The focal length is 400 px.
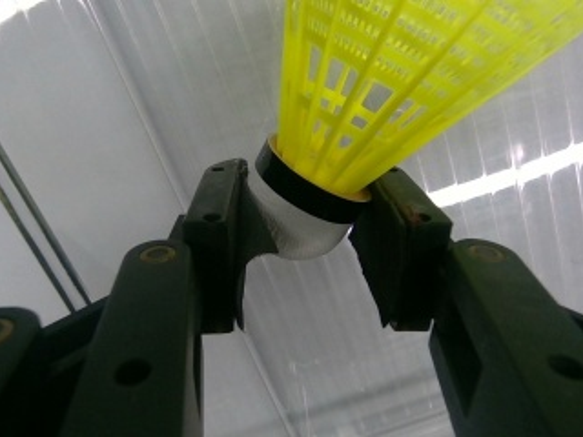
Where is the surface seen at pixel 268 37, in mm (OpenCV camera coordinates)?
(-7, -56, 122)

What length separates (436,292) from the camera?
0.08 metres

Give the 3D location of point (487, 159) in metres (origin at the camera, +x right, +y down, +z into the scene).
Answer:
(0.068, -0.021, 0.139)

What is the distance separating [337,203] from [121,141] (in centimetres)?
7.9

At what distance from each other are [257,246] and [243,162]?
0.097ft

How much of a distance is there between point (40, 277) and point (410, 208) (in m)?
0.13

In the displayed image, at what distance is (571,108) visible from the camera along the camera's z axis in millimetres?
136

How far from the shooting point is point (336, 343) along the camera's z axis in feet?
0.52

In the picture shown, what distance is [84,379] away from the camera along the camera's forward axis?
1.91 inches

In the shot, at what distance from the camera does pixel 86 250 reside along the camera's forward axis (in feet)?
0.45

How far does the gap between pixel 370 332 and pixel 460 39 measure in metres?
0.12

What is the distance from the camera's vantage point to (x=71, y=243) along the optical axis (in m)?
0.14

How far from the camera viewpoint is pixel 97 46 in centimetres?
12.0

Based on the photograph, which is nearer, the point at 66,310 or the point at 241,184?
the point at 241,184

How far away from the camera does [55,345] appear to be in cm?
6.3

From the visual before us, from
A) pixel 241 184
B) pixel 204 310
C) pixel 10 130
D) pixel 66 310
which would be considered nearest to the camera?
pixel 204 310
